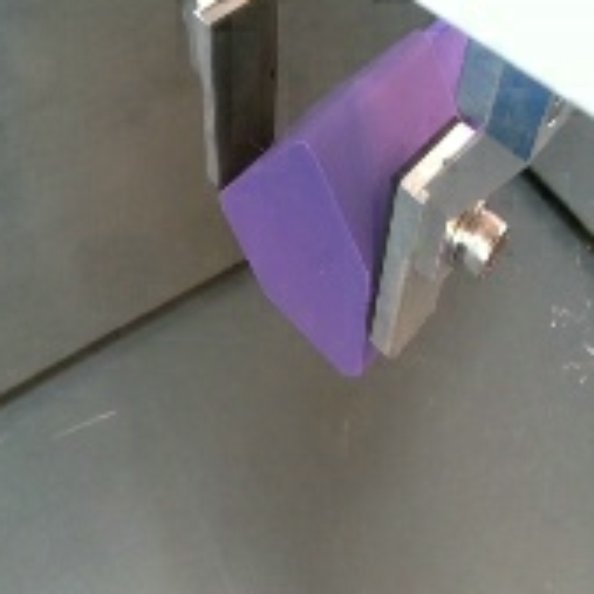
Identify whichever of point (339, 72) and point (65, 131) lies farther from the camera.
point (339, 72)
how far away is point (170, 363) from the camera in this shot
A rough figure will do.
around 275 millimetres
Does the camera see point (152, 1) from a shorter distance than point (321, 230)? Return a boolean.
false
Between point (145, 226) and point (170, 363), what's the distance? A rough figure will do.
around 53 millimetres
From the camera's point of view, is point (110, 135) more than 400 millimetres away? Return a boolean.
false
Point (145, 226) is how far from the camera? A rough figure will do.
around 276 millimetres
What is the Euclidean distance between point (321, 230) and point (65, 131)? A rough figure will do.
around 173 millimetres
